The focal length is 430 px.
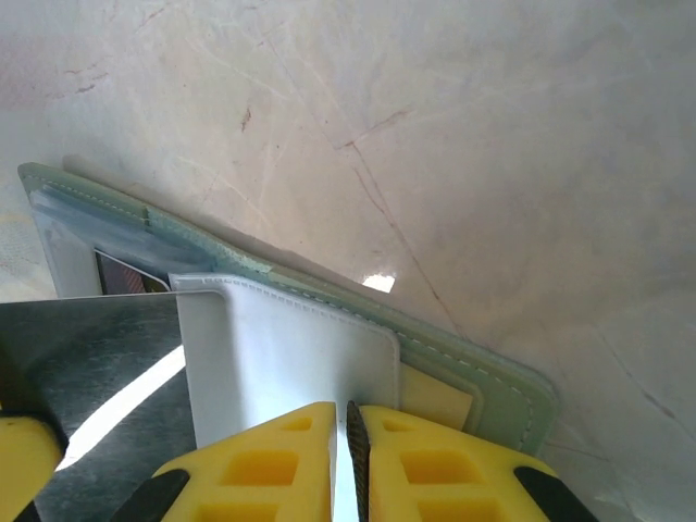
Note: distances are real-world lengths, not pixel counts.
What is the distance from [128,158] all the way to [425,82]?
83 mm

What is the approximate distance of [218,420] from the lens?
0.111 m

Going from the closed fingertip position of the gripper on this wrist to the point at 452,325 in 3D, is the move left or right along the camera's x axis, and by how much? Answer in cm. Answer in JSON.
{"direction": "right", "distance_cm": 1.7}

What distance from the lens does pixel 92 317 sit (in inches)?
3.78

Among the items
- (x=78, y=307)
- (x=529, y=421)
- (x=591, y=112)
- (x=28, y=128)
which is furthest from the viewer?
(x=28, y=128)

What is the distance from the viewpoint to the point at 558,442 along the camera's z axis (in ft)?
0.231

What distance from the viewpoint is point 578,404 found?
66mm

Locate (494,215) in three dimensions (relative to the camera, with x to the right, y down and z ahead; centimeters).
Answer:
(2.2, -0.7, 6.2)

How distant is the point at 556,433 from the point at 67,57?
137mm

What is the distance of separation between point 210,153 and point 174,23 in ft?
0.083

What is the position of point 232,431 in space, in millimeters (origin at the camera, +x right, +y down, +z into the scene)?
(-30, 45, 113)

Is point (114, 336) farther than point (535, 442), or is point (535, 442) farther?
point (114, 336)

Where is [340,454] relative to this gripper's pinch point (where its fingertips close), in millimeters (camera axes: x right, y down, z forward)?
(-2, 9, 6)

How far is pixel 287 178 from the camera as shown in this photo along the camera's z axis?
0.082m

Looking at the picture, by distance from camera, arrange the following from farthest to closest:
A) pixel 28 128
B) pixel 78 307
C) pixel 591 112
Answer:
pixel 28 128, pixel 78 307, pixel 591 112

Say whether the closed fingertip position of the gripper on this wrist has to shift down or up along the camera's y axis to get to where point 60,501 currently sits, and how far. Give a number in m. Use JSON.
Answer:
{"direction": "down", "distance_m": 0.029}

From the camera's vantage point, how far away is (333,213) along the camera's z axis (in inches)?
3.10

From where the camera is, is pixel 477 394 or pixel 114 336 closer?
pixel 477 394

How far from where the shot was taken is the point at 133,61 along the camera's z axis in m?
0.094

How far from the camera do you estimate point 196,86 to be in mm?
86

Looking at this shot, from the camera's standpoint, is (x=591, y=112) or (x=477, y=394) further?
(x=477, y=394)

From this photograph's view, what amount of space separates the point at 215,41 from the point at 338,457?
92 millimetres

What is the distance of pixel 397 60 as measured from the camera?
61mm

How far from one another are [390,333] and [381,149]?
33 millimetres

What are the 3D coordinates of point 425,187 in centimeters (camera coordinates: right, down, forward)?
(1.3, -1.2, 6.7)

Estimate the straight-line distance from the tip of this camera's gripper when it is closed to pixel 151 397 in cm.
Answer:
5.0

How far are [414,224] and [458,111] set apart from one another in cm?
1.9
